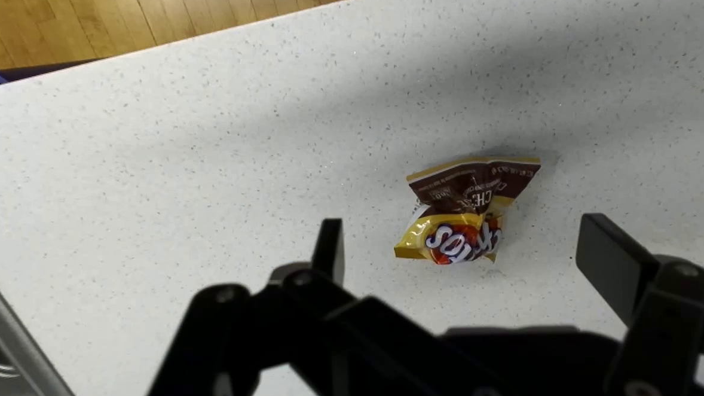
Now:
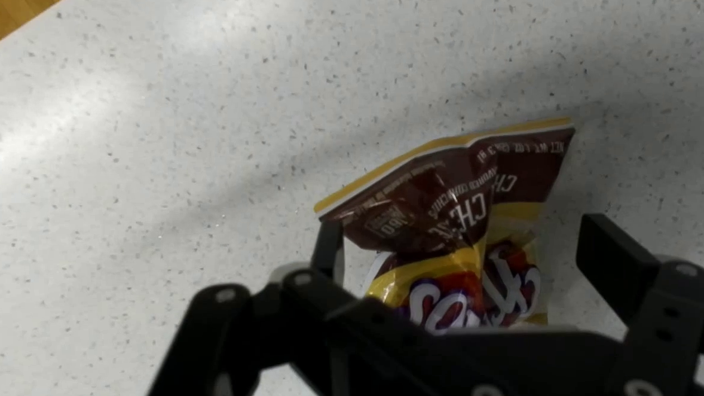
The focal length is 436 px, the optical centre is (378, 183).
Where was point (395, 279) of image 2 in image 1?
[431, 220]
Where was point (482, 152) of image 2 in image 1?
[494, 169]
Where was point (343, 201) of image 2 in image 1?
[422, 178]
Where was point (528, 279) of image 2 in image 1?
[495, 235]
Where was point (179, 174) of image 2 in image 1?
[313, 132]
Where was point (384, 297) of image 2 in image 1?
[423, 229]
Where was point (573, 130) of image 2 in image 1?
[540, 166]
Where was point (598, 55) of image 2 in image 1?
[563, 128]
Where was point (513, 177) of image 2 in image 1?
[505, 184]
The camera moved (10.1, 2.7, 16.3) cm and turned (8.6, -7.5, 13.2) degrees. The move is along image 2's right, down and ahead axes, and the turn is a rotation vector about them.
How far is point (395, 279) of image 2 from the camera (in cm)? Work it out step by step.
Same point in image 1: (431, 220)
Lens distortion: small
Without the rotation = (431, 220) rotated by (-8.6, 7.5, -13.2) degrees = (507, 268)
Disparity in x = 507 - 395 = 112 px
Pixels from centre = 507 - 378 = 129 px
Depth = (focal length * move right - pixels from centre * move ahead) / disparity = (436 * 10.1 - 129 * 16.3) / 112 = (4403.6 - 2102.7) / 112 = 2300.9 / 112 = 20.5 cm
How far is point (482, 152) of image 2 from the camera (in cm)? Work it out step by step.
Same point in image 1: (494, 169)
Lens distortion: small
Without the rotation = (494, 169) rotated by (-8.6, 7.5, -13.2) degrees = (559, 201)
Disparity in x = 559 - 482 = 77 px
Pixels from centre = 559 - 378 = 181 px
Depth = (focal length * move right - pixels from centre * move ahead) / disparity = (436 * 10.1 - 181 * 16.3) / 77 = (4403.6 - 2950.3) / 77 = 1453.3 / 77 = 18.9 cm
